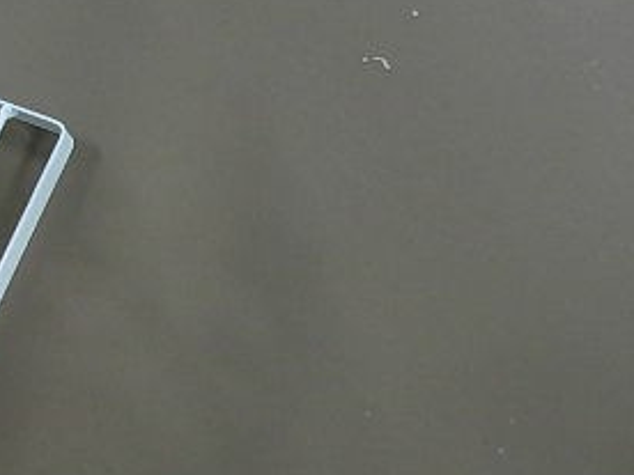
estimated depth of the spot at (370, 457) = 38.8 centimetres
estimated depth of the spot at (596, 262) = 40.5 centimetres
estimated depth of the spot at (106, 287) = 40.6 centimetres
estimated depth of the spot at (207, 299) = 40.4 centimetres
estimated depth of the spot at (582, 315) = 40.0 centimetres
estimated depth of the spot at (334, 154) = 41.9 centimetres
